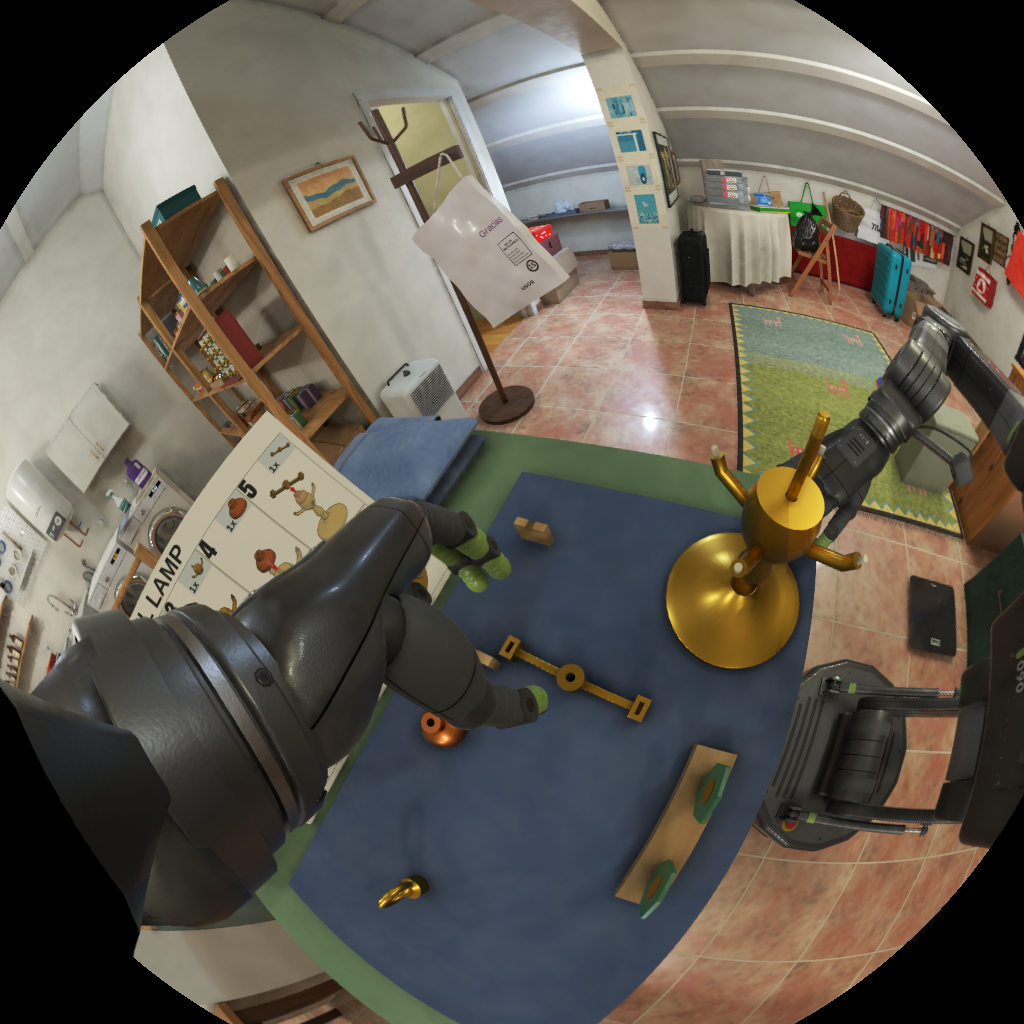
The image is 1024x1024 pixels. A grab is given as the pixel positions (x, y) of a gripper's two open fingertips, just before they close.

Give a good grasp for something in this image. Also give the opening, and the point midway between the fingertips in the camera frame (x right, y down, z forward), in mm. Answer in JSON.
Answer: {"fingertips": [[510, 530], [562, 542]], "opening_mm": 69, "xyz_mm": [28, 29, 414]}

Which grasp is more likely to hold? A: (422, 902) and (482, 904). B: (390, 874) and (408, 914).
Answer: B

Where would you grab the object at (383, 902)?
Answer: [[394, 874], [409, 908]]

